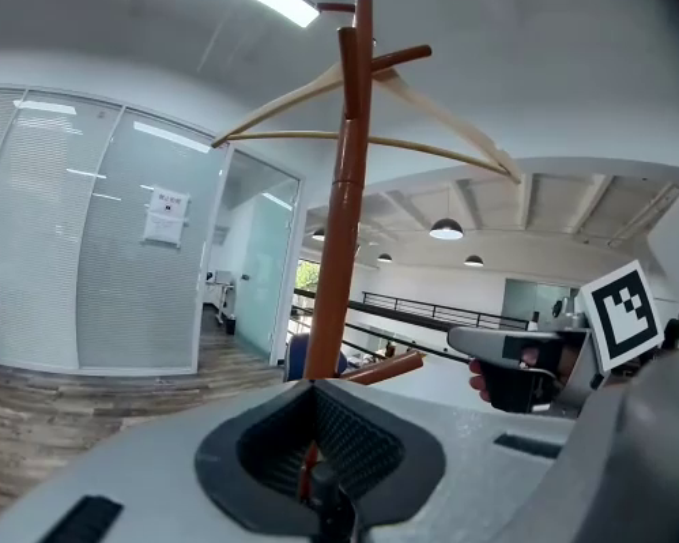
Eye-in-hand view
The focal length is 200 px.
What distance is the coat rack at (349, 206) from the camera at?
About 19 centimetres

What's the z-distance of the surface at (497, 257) from the camera?
About 551 centimetres

From this vantage point, how far off is the surface at (476, 365)?
About 19 centimetres

how far away is the surface at (395, 304) from the camera in this shot
About 734 centimetres

